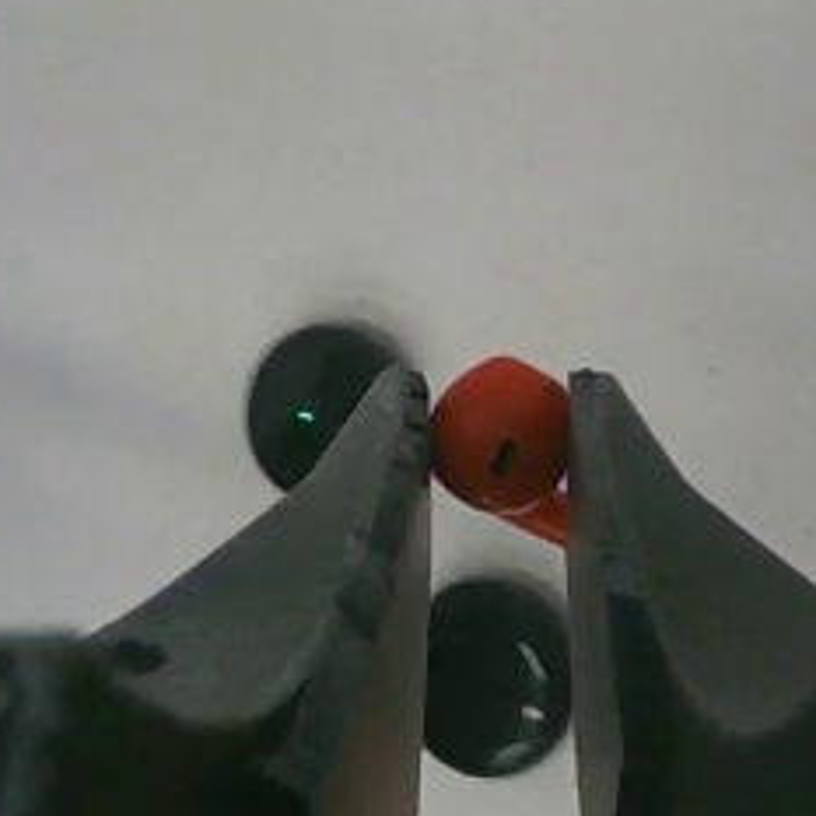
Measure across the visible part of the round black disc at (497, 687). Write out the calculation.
Actual size: about 4.6 cm
Endpoints: (497, 579), (497, 775)
Size in the image = 775 - 579 = 196 px
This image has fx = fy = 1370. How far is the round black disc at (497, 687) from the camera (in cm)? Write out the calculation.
Distance from the camera = focal length * actual size / size in the image = 1370 * 4.6 / 196 = 32.2 cm
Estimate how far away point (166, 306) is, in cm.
40.9
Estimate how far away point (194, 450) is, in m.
0.400
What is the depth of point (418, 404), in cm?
13.4
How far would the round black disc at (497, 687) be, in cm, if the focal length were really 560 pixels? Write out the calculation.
Distance from the camera = focal length * actual size / size in the image = 560 * 4.6 / 196 = 13.1 cm
